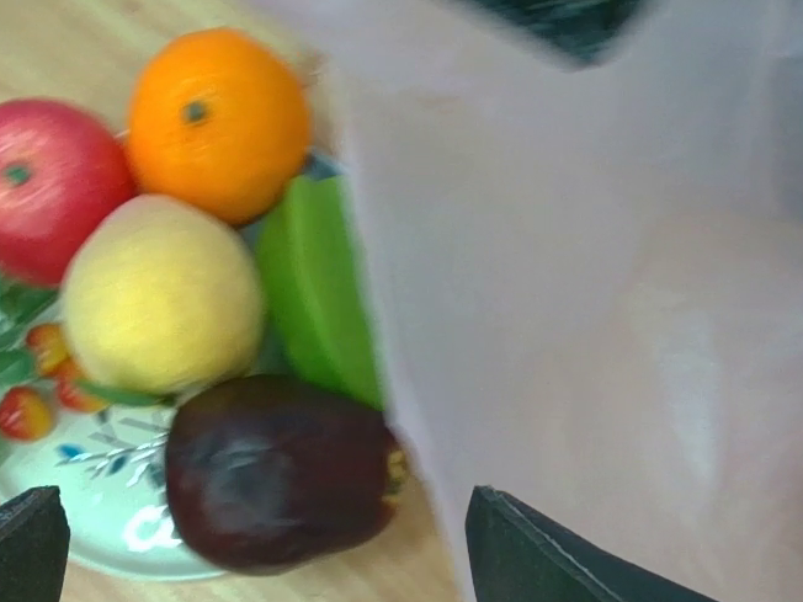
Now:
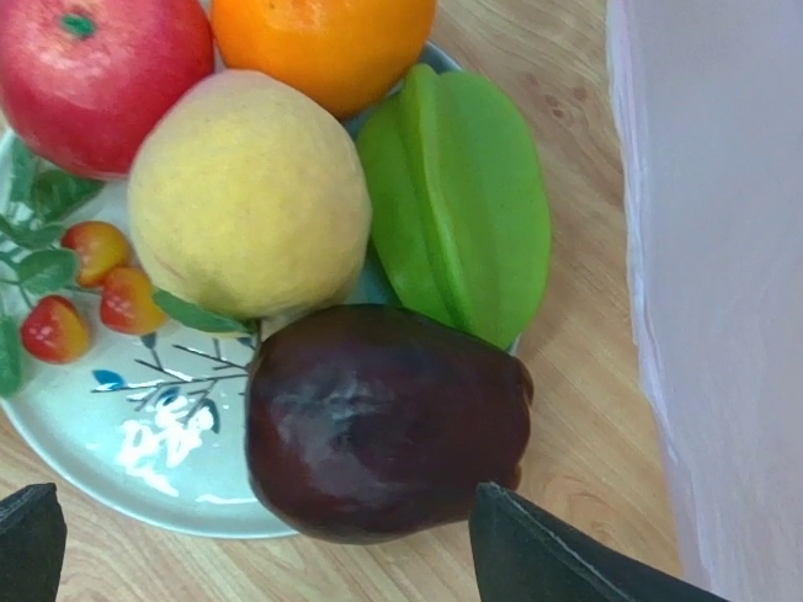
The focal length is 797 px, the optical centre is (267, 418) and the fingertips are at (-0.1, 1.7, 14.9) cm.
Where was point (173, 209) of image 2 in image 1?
[92, 312]
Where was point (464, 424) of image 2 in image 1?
[330, 467]
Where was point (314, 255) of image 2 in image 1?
[204, 340]
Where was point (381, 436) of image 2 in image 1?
[262, 481]
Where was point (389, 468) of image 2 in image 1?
[272, 507]
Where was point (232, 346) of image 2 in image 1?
[169, 417]
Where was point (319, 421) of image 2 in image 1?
[212, 472]
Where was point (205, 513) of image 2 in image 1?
[154, 561]
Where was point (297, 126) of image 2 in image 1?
[185, 238]
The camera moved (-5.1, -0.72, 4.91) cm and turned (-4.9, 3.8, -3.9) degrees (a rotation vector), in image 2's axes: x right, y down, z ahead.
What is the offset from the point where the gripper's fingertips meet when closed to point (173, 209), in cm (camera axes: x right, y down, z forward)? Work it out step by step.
Match in image 1: (92, 312)
Lens distortion: small
With the camera's turn undone = (92, 312) rotated by (4.9, -3.8, 3.9) degrees = (43, 225)
Disparity in x = 43 - 173 = -130 px
Pixels from centre = 43 - 267 = -224 px
Depth = (focal length × move right - pixels from centre × move ahead) / disparity = (797 × (-5.1) - (-224) × 4.91) / (-130) = (-4064.7 - (-1099.84)) / (-130) = -2964.86 / (-130) = 22.8 cm
Right of the camera = (x - centre x) × depth / focal length = (173 - 267) × 22.8 / 797 = -2.7 cm
Down from the camera = (y - centre y) × depth / focal length = (209 - 418) × 22.8 / 797 = -6.0 cm
From the fingertips = (right, down, depth) - fingertips = (-2.7, -6.0, 22.8) - (-0.1, 1.7, 14.9) = (-2.6, -7.7, 7.9) cm
Between the fingers? no
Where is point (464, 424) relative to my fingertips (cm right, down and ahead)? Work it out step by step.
Match in image 1: (330, 467)
Lens distortion: small
With the camera's turn undone = (330, 467) rotated by (4.9, -3.8, 3.9) degrees = (276, 401)
Disparity in x = 276 - 464 = -188 px
Pixels from centre = 276 - 267 = 9 px
Depth = (focal length × move right - pixels from centre × move ahead) / disparity = (797 × (-5.1) - 9 × 4.91) / (-188) = (-4064.7 - 44.19) / (-188) = -4108.89 / (-188) = 21.9 cm
Right of the camera = (x - centre x) × depth / focal length = (464 - 267) × 21.9 / 797 = 5.4 cm
Down from the camera = (y - centre y) × depth / focal length = (424 - 418) × 21.9 / 797 = 0.2 cm
From the fingertips = (right, down, depth) - fingertips = (5.4, 0.2, 21.9) - (-0.1, 1.7, 14.9) = (5.5, -1.5, 7.0) cm
Between the fingers? no
